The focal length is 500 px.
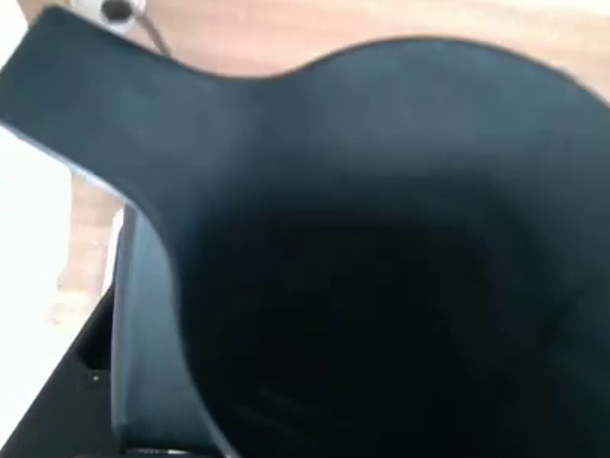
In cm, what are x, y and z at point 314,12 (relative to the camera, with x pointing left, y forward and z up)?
(-0.7, 40.7, 17.4)

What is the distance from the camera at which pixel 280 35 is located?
396 millimetres

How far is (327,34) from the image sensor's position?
40.7 centimetres

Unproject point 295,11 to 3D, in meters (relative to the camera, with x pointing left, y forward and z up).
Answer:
(0.008, 0.403, 0.174)

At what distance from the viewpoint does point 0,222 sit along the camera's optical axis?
31.5cm

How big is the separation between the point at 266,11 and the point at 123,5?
0.359ft

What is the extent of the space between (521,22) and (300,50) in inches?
8.20

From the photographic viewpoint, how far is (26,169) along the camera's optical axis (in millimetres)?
326

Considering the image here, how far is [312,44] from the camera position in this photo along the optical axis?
40.2cm

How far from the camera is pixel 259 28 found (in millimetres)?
393

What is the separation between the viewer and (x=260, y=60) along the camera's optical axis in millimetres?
388

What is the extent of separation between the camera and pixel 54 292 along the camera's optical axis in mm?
314

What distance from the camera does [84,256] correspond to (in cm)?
32.5

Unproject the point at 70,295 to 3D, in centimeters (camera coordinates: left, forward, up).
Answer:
(15.2, 31.5, -4.3)
